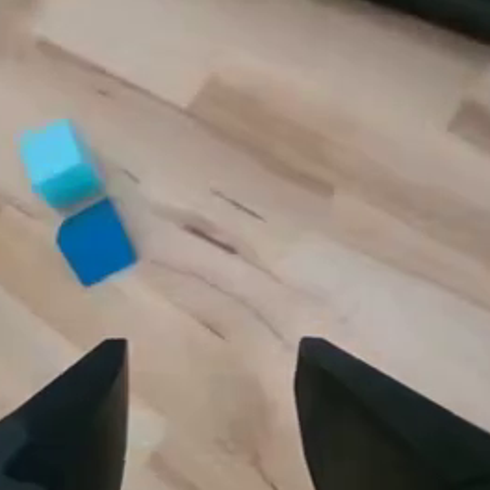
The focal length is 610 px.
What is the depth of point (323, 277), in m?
0.27
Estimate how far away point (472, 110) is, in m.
0.27
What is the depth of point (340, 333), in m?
0.26
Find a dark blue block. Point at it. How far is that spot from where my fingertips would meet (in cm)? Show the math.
Where the fingertips would meet: pixel (216, 371), depth ≈ 10.9 cm
Dark blue block: pixel (95, 240), depth ≈ 29.5 cm
Forward = object depth − fingertip depth = 29.5 − 10.9 = 18.6 cm
Right of the fingertips ≈ -4.1 cm
Down from the fingertips ≈ -3.2 cm
Total distance = √(forward² + right² + down²) = √(18.6² + (-4.1)² + (-3.2)²) = 19.3 cm
